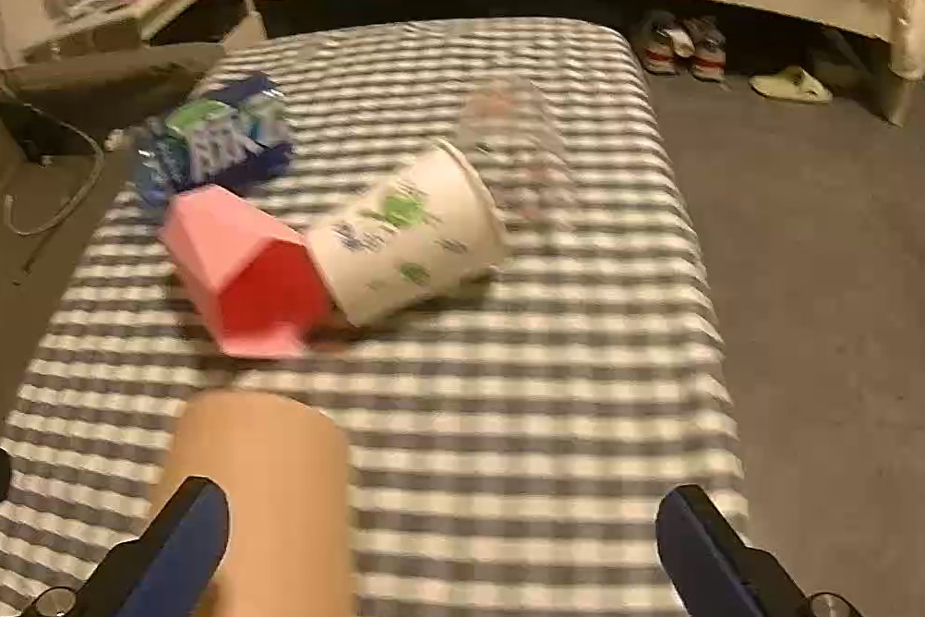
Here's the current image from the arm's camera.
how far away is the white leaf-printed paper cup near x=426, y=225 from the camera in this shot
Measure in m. 0.248 m
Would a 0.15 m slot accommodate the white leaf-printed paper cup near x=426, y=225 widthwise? Yes
